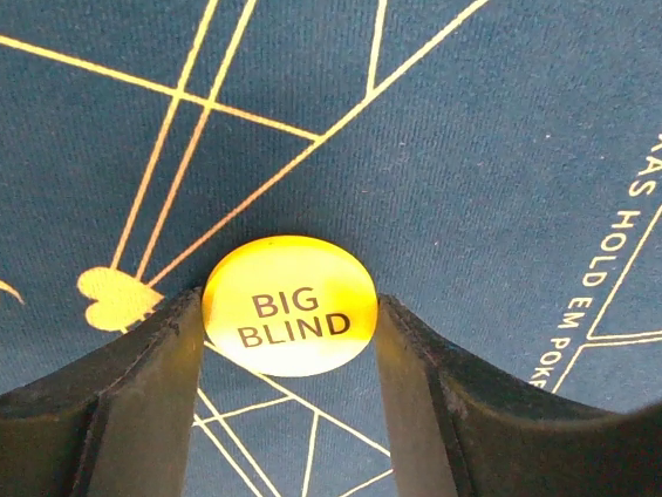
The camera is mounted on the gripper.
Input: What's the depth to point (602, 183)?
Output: 5.9 inches
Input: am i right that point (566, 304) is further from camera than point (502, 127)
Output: yes
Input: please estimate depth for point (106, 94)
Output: 4.1 inches
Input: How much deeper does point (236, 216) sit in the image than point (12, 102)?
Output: 1.1 inches
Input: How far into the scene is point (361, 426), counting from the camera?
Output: 7.9 inches
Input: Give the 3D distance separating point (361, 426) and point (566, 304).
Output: 3.5 inches
